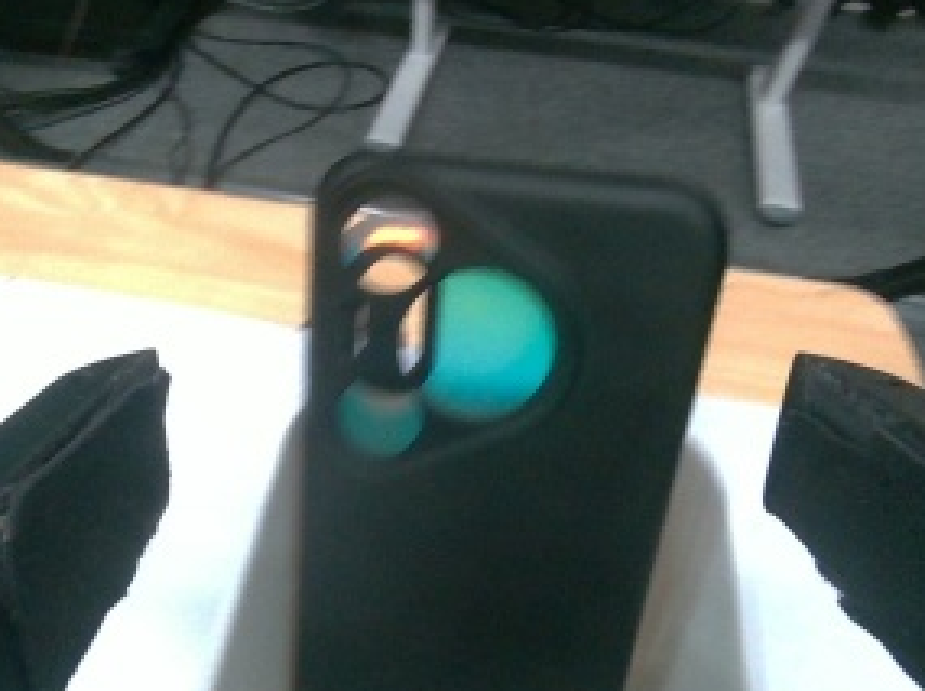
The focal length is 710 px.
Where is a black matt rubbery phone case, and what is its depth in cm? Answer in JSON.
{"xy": [514, 287], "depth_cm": 12.9}
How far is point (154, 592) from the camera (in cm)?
22.5
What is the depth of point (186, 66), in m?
1.550
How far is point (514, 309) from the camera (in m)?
0.130
